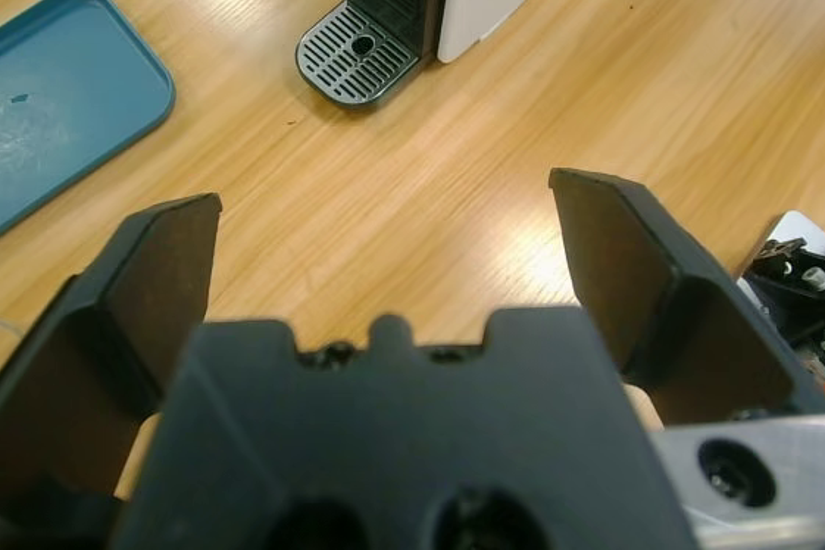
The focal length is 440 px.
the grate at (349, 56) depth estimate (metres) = 0.349
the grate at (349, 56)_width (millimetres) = 82
